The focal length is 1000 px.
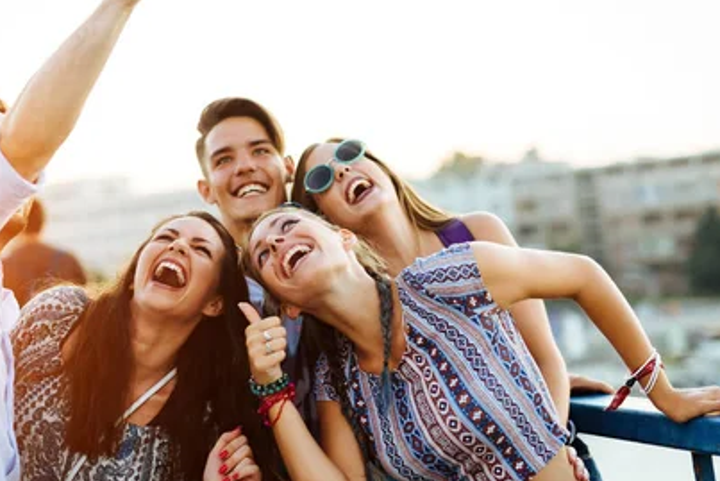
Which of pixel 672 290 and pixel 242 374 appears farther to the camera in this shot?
pixel 672 290

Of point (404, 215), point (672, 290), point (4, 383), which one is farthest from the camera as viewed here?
point (672, 290)

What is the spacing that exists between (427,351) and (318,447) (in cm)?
33

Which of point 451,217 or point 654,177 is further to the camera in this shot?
point 654,177

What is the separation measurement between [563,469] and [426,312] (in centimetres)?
47

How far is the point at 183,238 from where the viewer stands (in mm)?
2579

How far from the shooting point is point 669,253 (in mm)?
79790

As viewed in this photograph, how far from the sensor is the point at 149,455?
2382 mm

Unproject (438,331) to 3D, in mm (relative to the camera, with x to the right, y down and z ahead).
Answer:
(181, 210, 2341)

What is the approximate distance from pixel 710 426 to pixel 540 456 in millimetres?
363

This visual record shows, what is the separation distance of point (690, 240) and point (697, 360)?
45.8ft

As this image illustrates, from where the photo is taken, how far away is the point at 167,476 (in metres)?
2.39

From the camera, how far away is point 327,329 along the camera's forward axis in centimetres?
252

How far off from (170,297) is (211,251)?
0.18m

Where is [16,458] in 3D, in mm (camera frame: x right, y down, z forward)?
(-653, 415, 1909)

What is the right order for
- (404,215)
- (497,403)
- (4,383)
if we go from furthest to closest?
1. (404,215)
2. (497,403)
3. (4,383)

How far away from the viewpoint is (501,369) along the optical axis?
230cm

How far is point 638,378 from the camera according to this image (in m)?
2.37

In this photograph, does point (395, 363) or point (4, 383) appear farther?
point (395, 363)

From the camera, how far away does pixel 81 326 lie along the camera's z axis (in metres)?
2.52

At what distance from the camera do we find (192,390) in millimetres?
2525

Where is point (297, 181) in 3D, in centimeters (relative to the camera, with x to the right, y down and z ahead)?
(-19, -18, 303)

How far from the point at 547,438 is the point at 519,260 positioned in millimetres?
406
